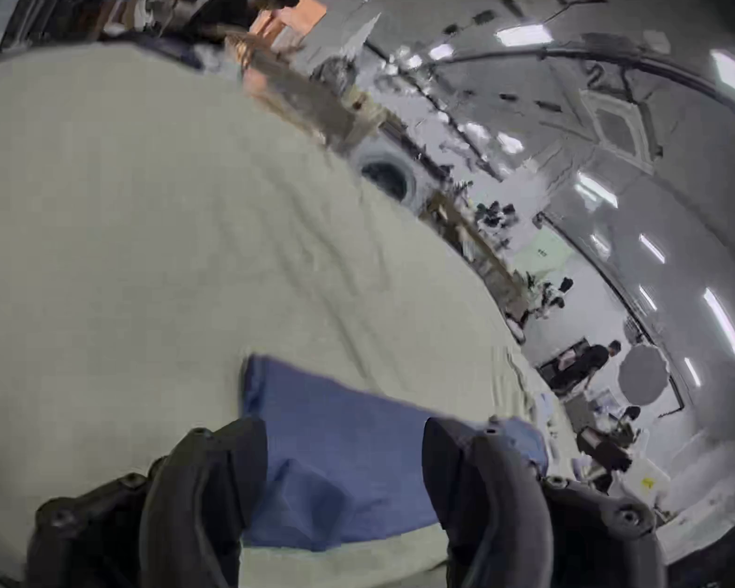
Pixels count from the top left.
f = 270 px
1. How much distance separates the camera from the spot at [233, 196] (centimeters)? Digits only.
27.8
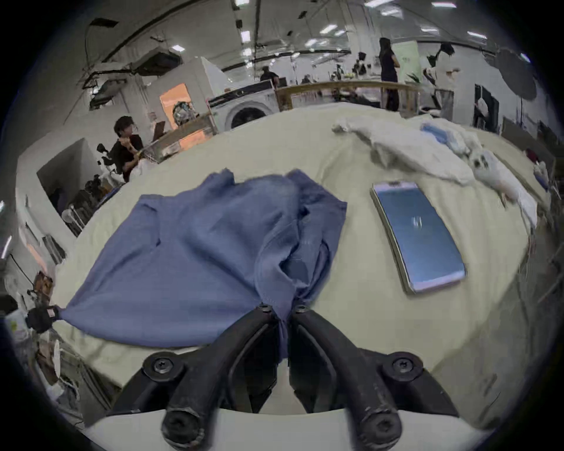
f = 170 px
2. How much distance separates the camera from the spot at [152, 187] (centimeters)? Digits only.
48.3
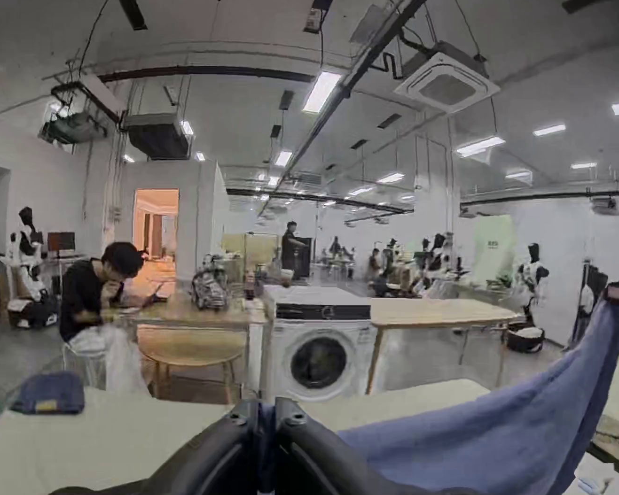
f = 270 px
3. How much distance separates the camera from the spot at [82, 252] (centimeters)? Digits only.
447.5
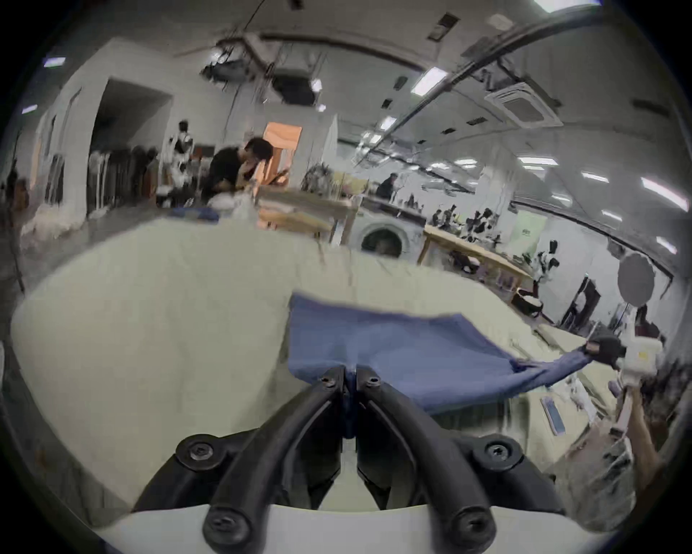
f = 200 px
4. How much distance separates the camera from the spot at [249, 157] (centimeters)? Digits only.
136.9
